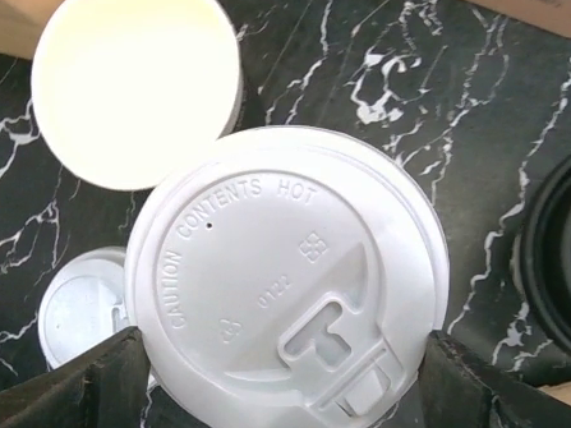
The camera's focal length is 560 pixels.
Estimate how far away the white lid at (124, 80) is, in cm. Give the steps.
Real span ≈ 8.8 cm
Edge pixels: (41, 131), (228, 19)
Apparent span = √((228 − 41)² + (131 − 19)²) = 218 px
Depth = focal length × real span / apparent span = 560 × 8.8 / 218 = 22.6 cm
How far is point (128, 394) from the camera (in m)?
0.131
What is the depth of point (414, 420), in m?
0.304
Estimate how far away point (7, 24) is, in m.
0.284
